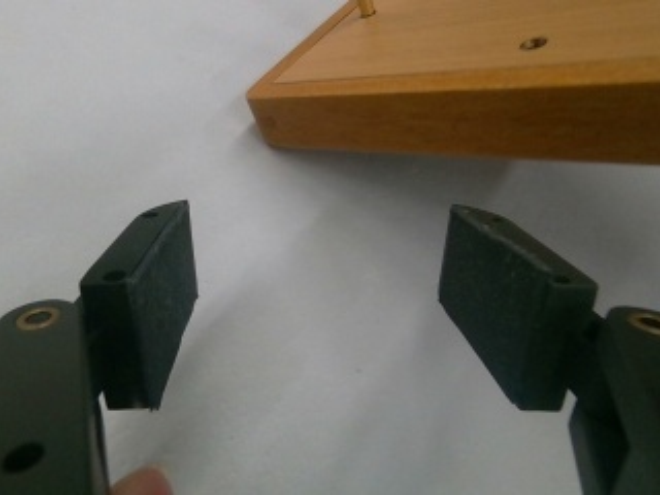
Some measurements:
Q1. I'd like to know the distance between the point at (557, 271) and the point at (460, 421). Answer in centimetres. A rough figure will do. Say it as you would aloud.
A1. Seven centimetres

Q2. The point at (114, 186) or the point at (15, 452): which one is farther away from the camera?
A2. The point at (114, 186)

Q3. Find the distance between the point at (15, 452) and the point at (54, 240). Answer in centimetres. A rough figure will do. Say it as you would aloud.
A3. Ten centimetres

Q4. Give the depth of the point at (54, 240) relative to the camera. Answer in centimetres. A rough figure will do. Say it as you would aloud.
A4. Thirteen centimetres

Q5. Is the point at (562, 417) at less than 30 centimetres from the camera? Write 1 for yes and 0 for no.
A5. 1

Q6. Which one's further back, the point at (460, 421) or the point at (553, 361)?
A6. The point at (460, 421)

